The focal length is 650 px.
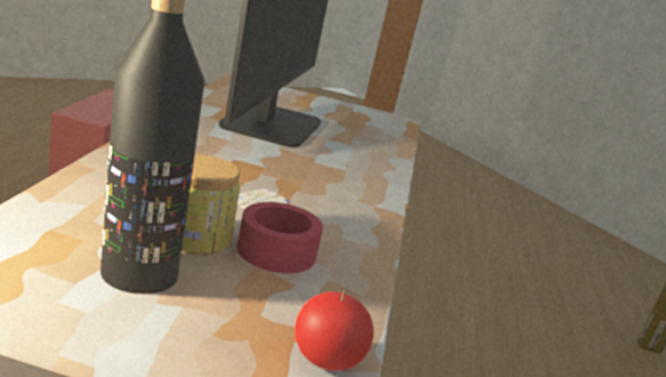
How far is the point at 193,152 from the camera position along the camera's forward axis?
0.662 m

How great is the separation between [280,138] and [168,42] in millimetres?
635

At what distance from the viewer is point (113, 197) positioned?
25.60 inches

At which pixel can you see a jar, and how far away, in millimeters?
(211, 206), 761 millimeters

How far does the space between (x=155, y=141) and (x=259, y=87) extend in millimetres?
551

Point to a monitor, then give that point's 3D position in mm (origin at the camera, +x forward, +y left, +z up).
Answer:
(279, 33), at (1181, 98, 281)

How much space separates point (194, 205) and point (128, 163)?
5.54 inches

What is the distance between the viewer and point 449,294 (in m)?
2.583

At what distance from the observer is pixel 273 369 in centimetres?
62.1

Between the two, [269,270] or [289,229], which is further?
[289,229]

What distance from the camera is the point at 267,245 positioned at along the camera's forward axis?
77.8 cm

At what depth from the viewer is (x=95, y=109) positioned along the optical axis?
2.347 m

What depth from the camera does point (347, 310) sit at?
2.024 feet

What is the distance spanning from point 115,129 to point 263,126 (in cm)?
66.3

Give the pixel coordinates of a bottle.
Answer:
(152, 152)

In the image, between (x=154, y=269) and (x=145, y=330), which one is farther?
(x=154, y=269)

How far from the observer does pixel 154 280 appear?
26.97 inches

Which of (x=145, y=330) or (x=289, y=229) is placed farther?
(x=289, y=229)

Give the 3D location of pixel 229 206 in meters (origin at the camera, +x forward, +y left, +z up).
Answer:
(0.777, 0.126, -0.021)

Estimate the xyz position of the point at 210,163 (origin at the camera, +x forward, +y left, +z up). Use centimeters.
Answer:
(79.7, 15.2, 3.1)
